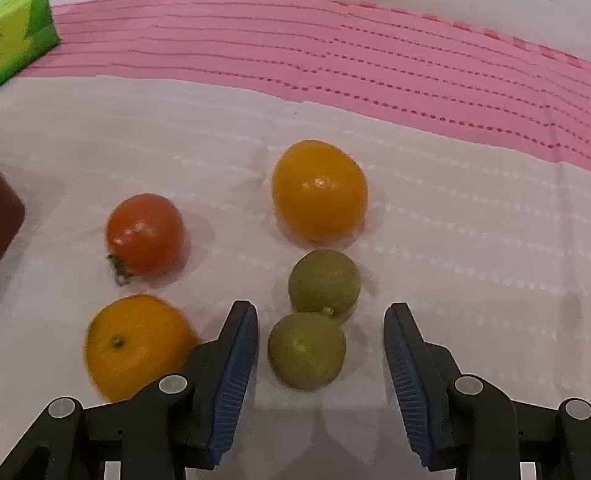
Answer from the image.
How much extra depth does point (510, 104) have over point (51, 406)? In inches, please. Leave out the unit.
4.9
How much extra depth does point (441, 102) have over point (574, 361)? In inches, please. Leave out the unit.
3.2
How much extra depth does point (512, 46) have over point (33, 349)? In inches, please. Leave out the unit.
4.2
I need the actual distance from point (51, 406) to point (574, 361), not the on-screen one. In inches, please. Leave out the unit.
6.6
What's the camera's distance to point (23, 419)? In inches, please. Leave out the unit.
4.3
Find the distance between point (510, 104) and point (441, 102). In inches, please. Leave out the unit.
1.8
